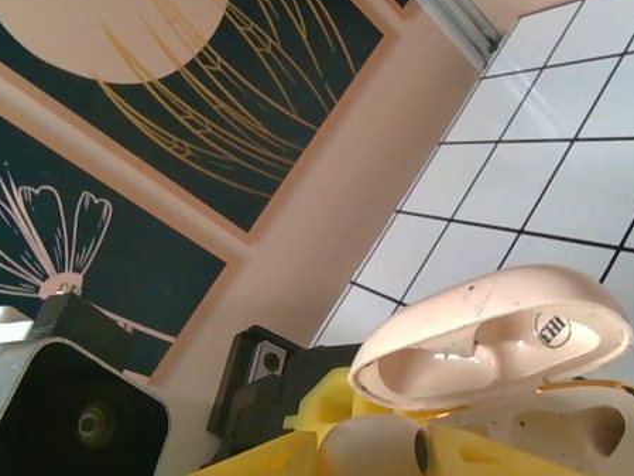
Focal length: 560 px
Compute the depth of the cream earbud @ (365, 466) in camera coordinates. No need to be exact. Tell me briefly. 82 mm from the camera.
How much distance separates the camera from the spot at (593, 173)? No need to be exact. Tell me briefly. It's about 449 mm away.
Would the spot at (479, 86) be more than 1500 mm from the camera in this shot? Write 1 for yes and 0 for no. 0
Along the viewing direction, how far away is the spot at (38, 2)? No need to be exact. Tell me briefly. I'd say 566 mm.
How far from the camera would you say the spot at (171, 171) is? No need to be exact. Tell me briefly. Maybe 635 mm.
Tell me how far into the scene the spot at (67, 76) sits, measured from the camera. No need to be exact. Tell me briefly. Roughly 583 mm.
